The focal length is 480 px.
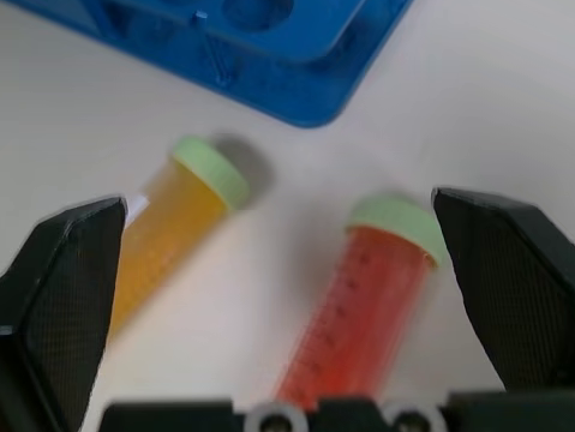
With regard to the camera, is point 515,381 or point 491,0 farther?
point 491,0

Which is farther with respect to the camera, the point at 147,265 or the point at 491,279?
the point at 147,265

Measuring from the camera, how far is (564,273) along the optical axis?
69mm

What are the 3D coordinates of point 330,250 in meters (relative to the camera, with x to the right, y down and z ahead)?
(0.016, 0.013, 0.185)

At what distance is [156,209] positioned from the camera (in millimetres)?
169

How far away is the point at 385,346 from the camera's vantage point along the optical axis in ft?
0.494

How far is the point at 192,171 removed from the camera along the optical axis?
0.571 ft

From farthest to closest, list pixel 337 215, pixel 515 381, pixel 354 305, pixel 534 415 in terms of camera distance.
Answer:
pixel 337 215
pixel 354 305
pixel 515 381
pixel 534 415

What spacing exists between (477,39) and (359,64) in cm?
5.4

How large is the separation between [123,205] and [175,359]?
3.69 inches

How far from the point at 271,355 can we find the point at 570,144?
141 mm

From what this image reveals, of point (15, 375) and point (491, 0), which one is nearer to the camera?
point (15, 375)

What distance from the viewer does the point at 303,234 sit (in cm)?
18.8

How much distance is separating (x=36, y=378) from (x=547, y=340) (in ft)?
0.234

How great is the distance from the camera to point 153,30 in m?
0.232

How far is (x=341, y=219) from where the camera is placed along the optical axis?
0.620 feet

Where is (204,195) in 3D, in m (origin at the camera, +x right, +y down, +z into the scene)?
(-0.031, -0.008, 0.174)

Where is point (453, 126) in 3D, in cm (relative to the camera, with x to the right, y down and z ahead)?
(6.8, -3.7, 20.1)

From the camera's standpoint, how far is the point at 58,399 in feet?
0.217

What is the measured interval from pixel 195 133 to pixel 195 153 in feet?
0.132

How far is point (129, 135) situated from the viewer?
0.215 metres

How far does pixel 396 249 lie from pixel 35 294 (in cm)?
11.7

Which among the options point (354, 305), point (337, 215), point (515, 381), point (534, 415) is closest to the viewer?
point (534, 415)
